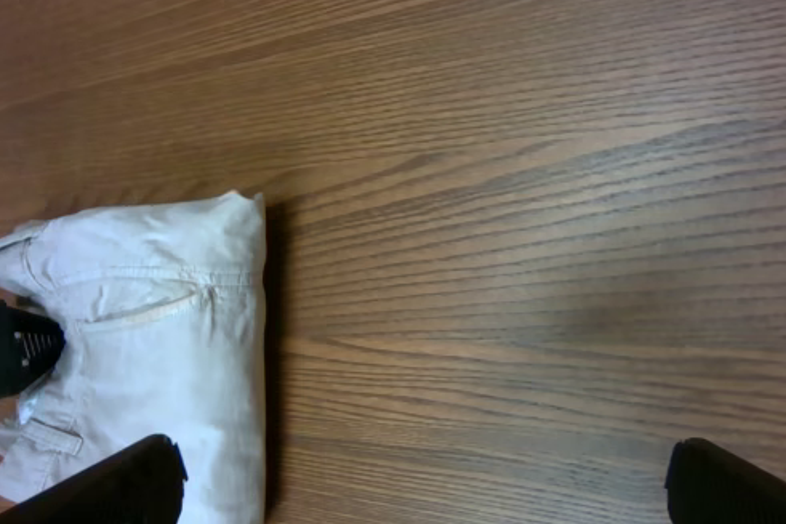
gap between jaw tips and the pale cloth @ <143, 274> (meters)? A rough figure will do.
0.31 metres
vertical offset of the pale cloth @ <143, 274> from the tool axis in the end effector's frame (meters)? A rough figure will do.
down by 0.07 metres
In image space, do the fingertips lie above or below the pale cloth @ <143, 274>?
below
